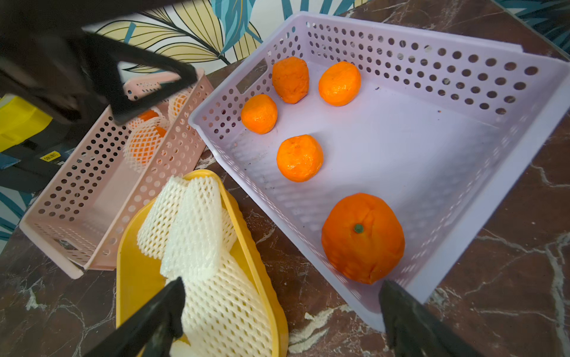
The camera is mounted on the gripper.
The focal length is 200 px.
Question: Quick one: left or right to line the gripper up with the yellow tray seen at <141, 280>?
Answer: Left

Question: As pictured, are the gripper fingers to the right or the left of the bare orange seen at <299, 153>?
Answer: Left

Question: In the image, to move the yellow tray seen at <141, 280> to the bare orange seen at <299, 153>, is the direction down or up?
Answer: Up

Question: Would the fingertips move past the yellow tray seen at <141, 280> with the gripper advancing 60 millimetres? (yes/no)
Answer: No

